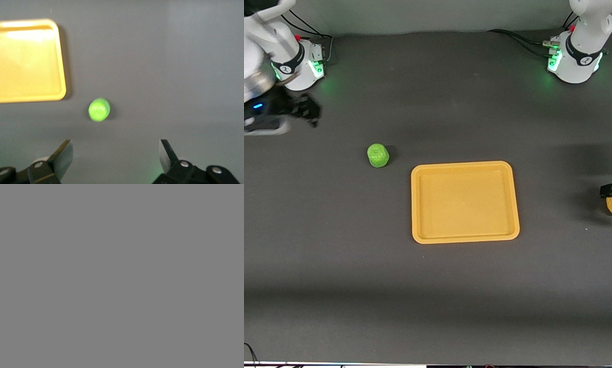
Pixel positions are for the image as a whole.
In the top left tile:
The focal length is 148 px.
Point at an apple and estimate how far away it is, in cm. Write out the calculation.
Pixel: (99, 110)
Opposite edges: (90, 118), (107, 101)
Size in pixels = √((107 - 90)² + (118 - 101)²) = 24 px
True size ≈ 8.4 cm
Distance from the camera = focal length · true size / size in pixels = 148 · 8.4 / 24 = 51.8 cm
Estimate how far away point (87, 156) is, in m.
0.602
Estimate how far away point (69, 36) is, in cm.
50.8
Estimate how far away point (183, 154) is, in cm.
59.4
